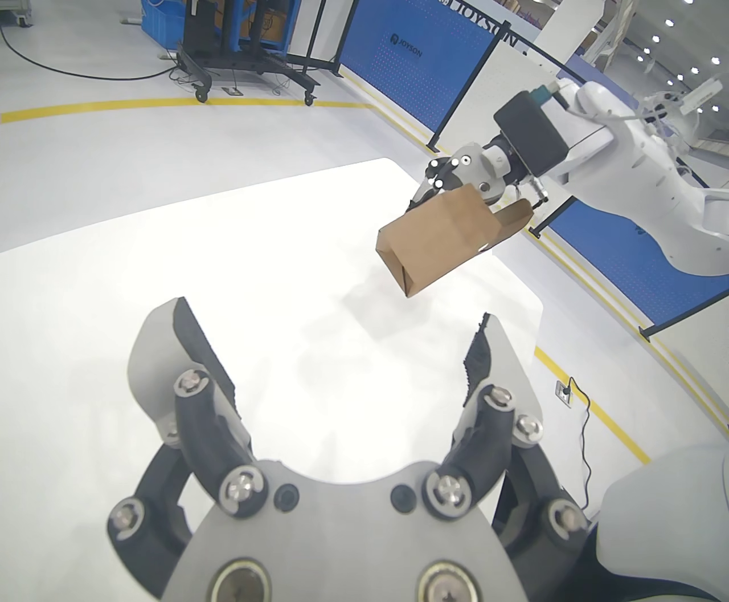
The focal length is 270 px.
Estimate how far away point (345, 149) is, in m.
2.080
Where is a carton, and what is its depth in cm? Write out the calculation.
Position in the image: (445, 239)
Endpoints: (434, 195), (471, 258)
Span in the image = √((471 - 434)² + (258 - 195)²) = 73 px
True span ≈ 8.0 cm
Distance = focal length · true span / span in the image = 270 · 8.0 / 73 = 29.6 cm
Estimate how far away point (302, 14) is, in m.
2.426
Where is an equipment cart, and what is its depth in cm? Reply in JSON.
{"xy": [238, 51], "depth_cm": 198.3}
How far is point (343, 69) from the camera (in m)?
3.073
